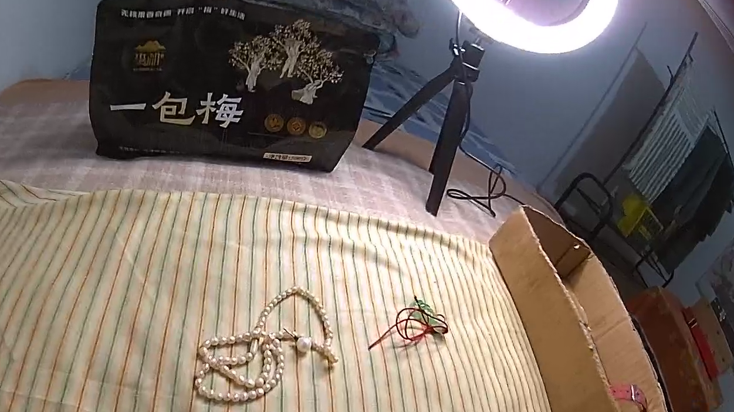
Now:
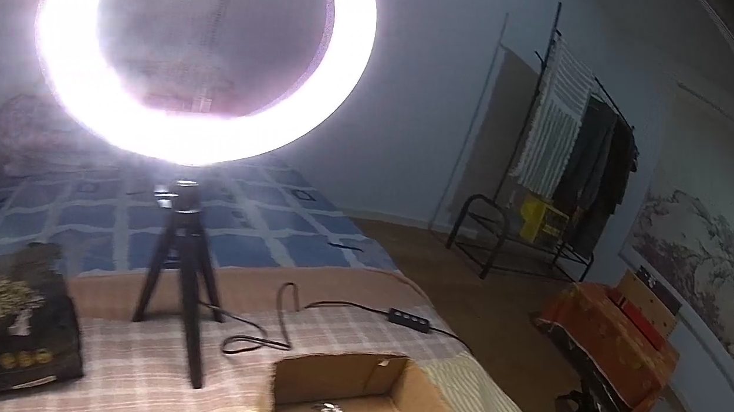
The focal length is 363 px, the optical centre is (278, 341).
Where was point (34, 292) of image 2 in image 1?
[334, 68]
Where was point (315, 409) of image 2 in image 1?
hidden
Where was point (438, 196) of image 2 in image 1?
[551, 164]
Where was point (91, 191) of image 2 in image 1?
hidden
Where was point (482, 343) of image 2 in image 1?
hidden
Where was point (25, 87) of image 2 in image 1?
out of view
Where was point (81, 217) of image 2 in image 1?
hidden
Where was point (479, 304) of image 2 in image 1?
hidden
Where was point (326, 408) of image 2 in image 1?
hidden
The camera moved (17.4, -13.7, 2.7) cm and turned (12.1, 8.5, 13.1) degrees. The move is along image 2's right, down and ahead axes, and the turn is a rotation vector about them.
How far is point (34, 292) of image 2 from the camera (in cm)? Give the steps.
Same point in image 1: (334, 68)
Lens distortion: too large to triangulate
Depth by eye ~ 26.1 cm
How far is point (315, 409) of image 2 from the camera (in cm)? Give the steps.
Same point in image 1: hidden, so can't triangulate
Depth by eye ~ 36.4 cm
